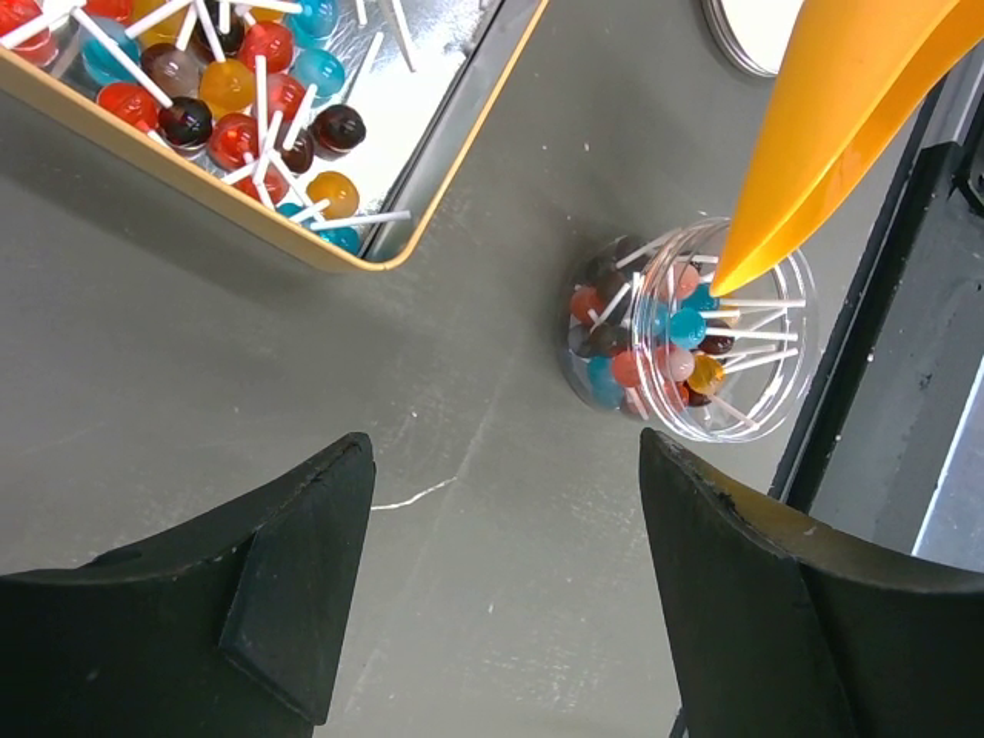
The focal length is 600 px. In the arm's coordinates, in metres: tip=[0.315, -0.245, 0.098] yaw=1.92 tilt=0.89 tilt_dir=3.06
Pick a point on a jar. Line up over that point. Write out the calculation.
Jar: at (657, 352)
Spot straight below the gripper: (404, 405)
Offset right in the picture: about 0.084 m
Offset up in the picture: about 0.018 m
Picture right, in the arm's axes = (cos(yaw), sin(yaw)) = (cos(1.92), sin(1.92)) = (-0.342, 0.940)
Picture up, in the arm's axes = (-sin(yaw), cos(yaw)) = (-0.940, -0.342)
Move = offset right * picture right + offset up * picture up = 0.084 * (-0.342, 0.940) + 0.018 * (-0.940, -0.342) = (-0.046, 0.073) m
Target = tip + move = (0.315, -0.245) + (-0.046, 0.073) = (0.269, -0.172) m
Distance to move = sqrt((-0.046)^2 + 0.073^2) = 0.086 m
Lined up before moving (within 0.02 m)? 0.086 >= 0.02, so no
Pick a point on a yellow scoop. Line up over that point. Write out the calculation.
Yellow scoop: at (863, 60)
Spot straight below the gripper: (404, 405)
Offset right in the picture: about 0.076 m
Offset up in the picture: about 0.092 m
Picture right, in the arm's axes = (cos(yaw), sin(yaw)) = (cos(1.92), sin(1.92)) = (-0.342, 0.940)
Picture up, in the arm's axes = (-sin(yaw), cos(yaw)) = (-0.940, -0.342)
Move = offset right * picture right + offset up * picture up = 0.076 * (-0.342, 0.940) + 0.092 * (-0.940, -0.342) = (-0.112, 0.040) m
Target = tip + move = (0.315, -0.245) + (-0.112, 0.040) = (0.203, -0.205) m
Distance to move = sqrt((-0.112)^2 + 0.040^2) = 0.119 m
Lined up before moving (within 0.02 m)? 0.119 >= 0.02, so no
